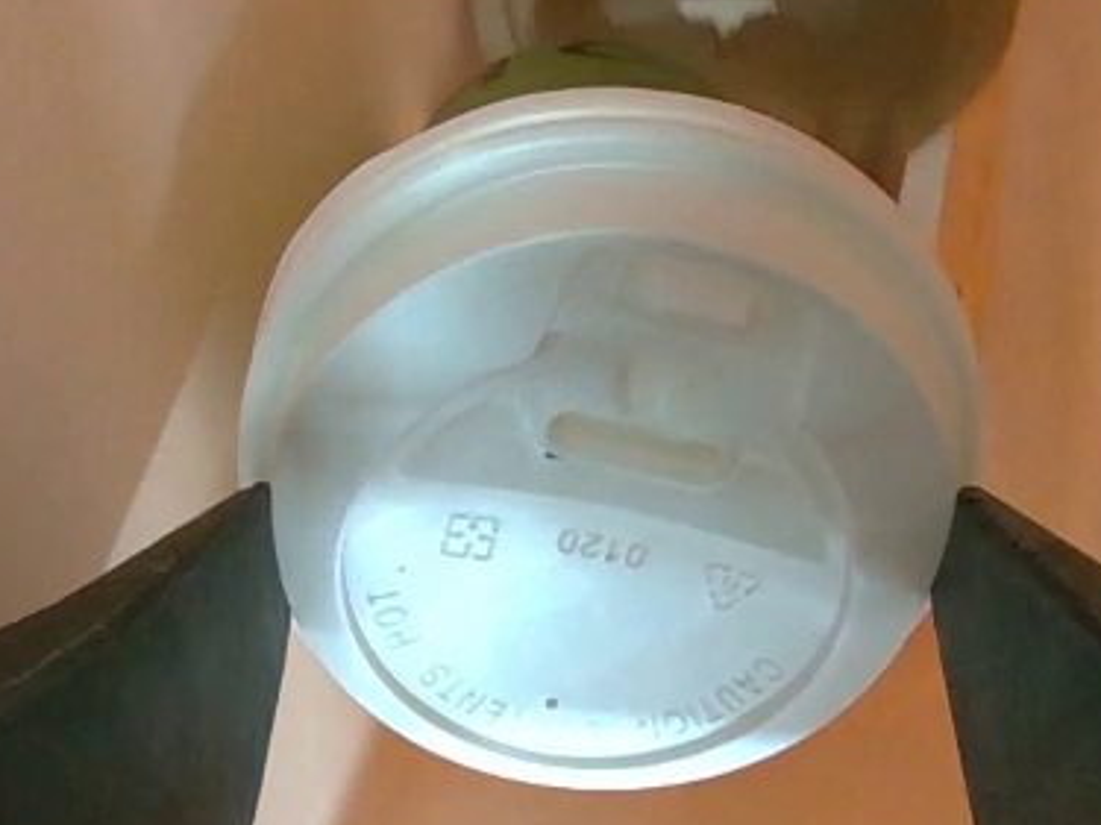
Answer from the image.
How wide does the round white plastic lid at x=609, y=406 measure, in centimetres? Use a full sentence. To grasp the round white plastic lid at x=609, y=406, the gripper must open about 7.4 centimetres.
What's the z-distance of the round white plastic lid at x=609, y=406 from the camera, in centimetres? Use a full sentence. The camera is separated from the round white plastic lid at x=609, y=406 by 12.7 centimetres.
